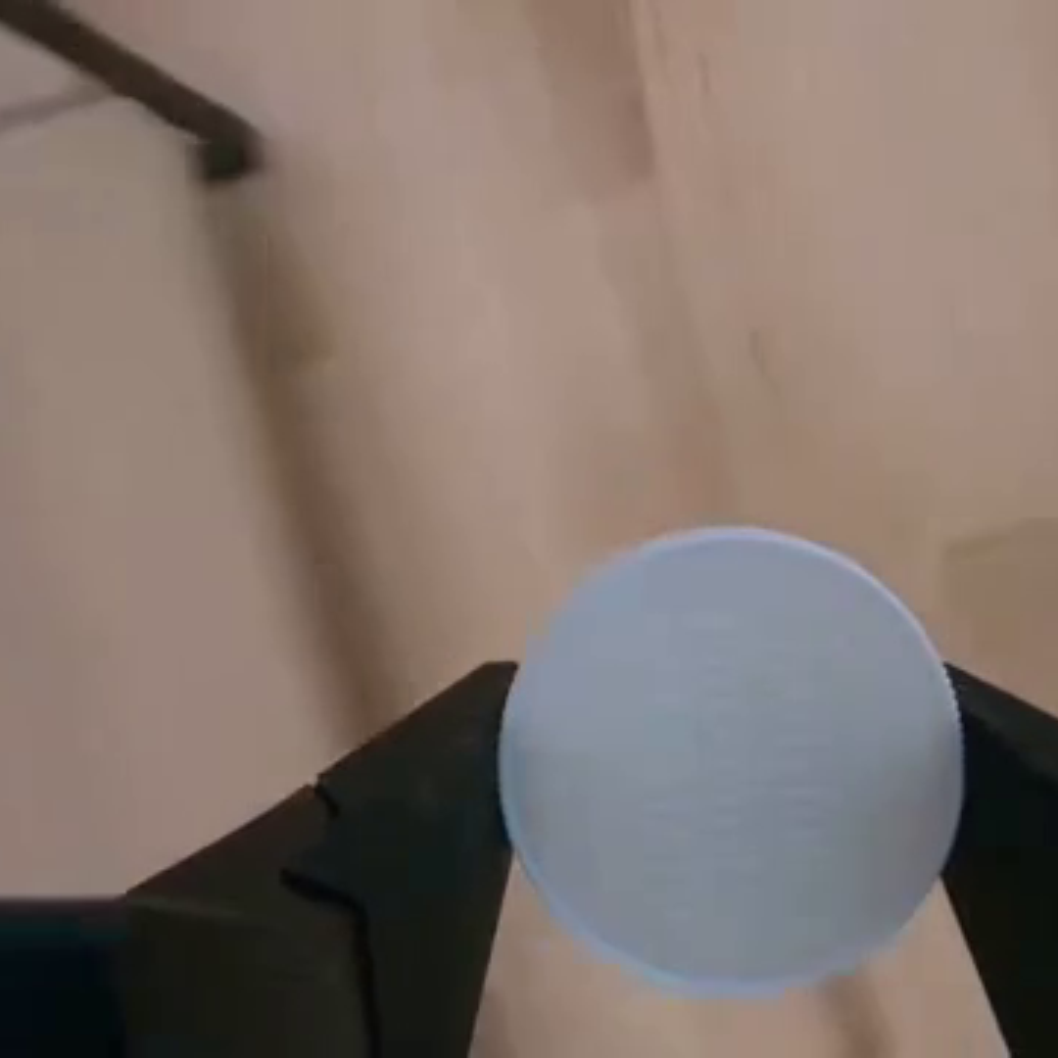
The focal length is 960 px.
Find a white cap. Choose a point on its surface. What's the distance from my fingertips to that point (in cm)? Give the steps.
Where the fingertips would meet: pixel (727, 699), depth ≈ 10.9 cm
White cap: pixel (733, 739), depth ≈ 9.3 cm
Ahead = object depth - fingertip depth = 9.3 - 10.9 = -1.6 cm
Right of the fingertips ≈ -0.1 cm
Down from the fingertips ≈ 0.1 cm
Distance = √(ahead² + right² + down²) = √((-1.6)² + (-0.1)² + 0.1²) = 1.6 cm
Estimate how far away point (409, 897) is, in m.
0.07
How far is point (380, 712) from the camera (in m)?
0.26
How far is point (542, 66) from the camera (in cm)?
23.4
